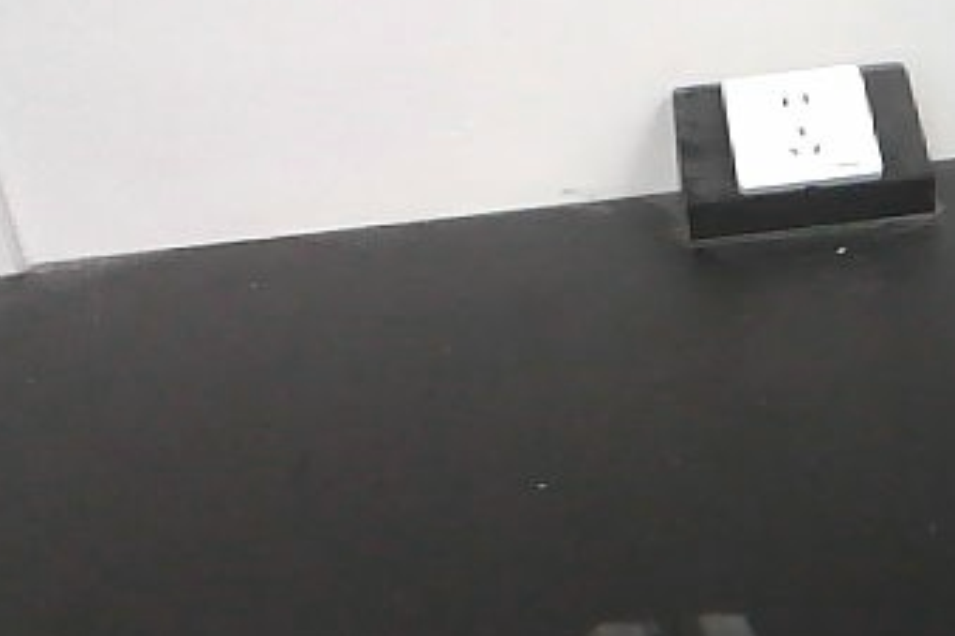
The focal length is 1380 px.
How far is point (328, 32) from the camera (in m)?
0.835
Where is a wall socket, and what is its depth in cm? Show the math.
Location: (801, 125)
Edge pixels: (730, 138), (870, 120)
Size in pixels = √((870 − 730)² + (138 − 120)²) = 141 px
Actual size ≈ 8.4 cm
Depth = focal length × actual size / size in pixels = 1380 × 8.4 / 141 = 82.2 cm
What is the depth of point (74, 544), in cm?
58.3
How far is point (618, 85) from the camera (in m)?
0.861
